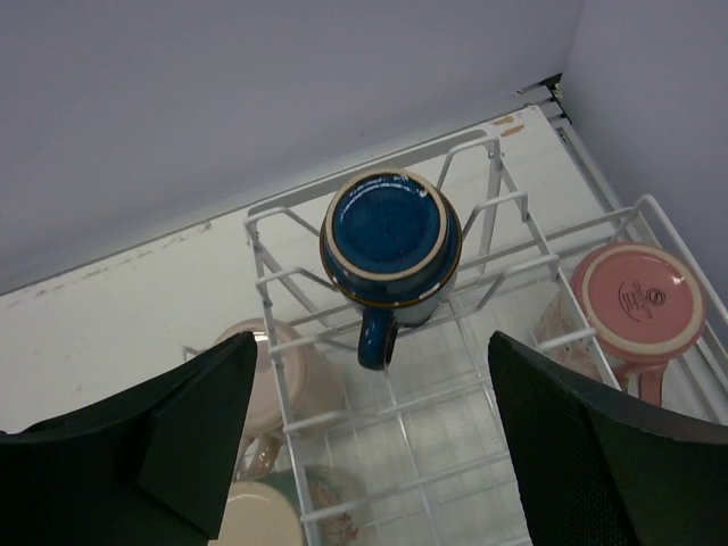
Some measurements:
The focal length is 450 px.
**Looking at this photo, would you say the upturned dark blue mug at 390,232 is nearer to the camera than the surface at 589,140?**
Yes

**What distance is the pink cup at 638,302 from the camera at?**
29.6 centimetres

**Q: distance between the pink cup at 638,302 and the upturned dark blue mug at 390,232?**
20.8 centimetres

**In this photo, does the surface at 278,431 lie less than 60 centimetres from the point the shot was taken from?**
Yes

